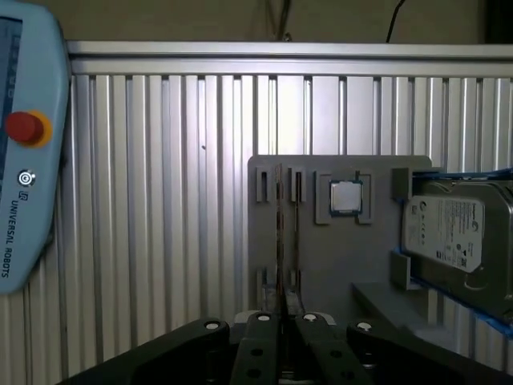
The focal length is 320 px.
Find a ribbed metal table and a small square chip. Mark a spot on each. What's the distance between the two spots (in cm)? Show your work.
Ribbed metal table: pixel (161, 201), depth ≈ 35.3 cm
Small square chip: pixel (345, 195), depth ≈ 33.8 cm
Gap in the image plane ≈ 20.1 cm
Depth gap = 35.3 − 33.8 = 1.5 cm
Total distance = √(gap in the image plane² + depth gap²) = √(20.1² + 1.5²) = 20.2 cm
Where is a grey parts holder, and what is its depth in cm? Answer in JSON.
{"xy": [337, 257], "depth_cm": 35.2}
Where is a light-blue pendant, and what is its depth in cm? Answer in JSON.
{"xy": [24, 160], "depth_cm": 31.4}
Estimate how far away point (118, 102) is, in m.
0.347
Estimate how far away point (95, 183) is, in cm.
35.1
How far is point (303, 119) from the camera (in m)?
0.353
